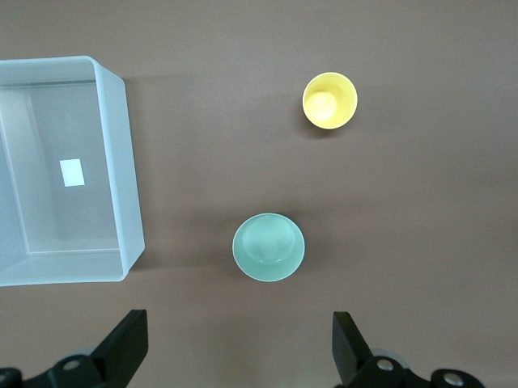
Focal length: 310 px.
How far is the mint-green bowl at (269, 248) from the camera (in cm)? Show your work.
Actual size ≈ 12.5 cm
Edge pixels: (232, 247), (304, 247)
Size in the image = 304 − 232 = 72 px
Distance = focal length × actual size ÷ size in the image = 310 × 12.5 ÷ 72 = 53.8 cm
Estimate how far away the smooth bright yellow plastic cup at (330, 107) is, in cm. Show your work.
Actual size ≈ 8.8 cm
Edge pixels: (330, 72), (330, 128)
Size in the image = 128 − 72 = 56 px
Distance = focal length × actual size ÷ size in the image = 310 × 8.8 ÷ 56 = 48.7 cm
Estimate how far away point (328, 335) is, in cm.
60.6
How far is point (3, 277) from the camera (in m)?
0.491
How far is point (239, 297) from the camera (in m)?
0.591
